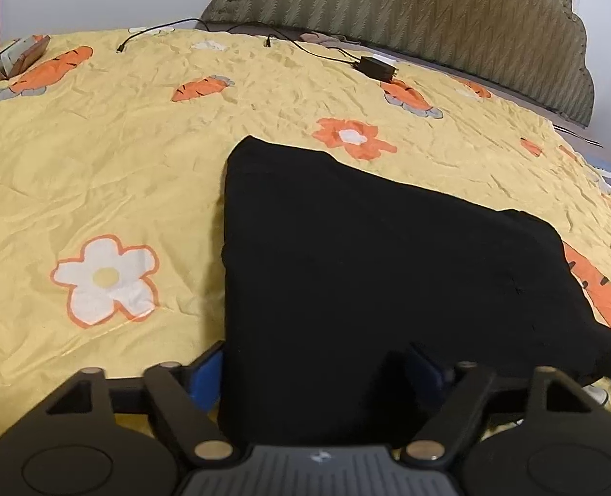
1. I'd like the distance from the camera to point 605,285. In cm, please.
29.3
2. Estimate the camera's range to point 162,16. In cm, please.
87.1
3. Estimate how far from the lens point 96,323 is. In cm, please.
14.2
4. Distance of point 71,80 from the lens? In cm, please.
33.6
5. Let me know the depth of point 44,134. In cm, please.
24.5
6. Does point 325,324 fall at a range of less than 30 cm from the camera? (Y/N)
Y
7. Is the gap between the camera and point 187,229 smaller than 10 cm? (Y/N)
N
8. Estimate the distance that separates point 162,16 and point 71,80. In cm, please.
74.9
